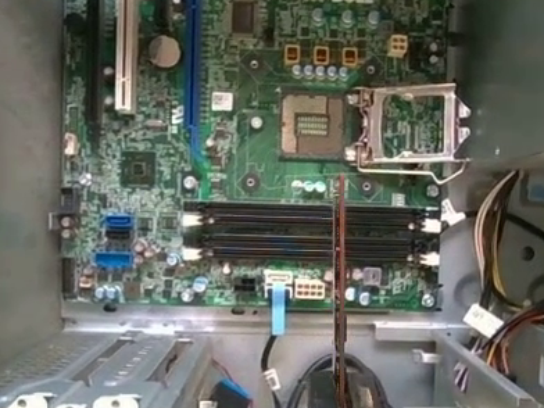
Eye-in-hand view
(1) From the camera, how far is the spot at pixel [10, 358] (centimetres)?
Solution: 29.4 cm
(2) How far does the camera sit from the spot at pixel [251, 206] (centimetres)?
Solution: 35.3 cm
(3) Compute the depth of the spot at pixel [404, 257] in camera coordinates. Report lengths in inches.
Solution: 13.8 in
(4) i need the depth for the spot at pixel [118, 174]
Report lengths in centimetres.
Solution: 36.0 cm
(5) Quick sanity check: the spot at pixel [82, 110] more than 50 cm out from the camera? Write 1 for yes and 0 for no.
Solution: 0
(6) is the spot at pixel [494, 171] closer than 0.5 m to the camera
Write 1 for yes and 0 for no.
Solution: 1
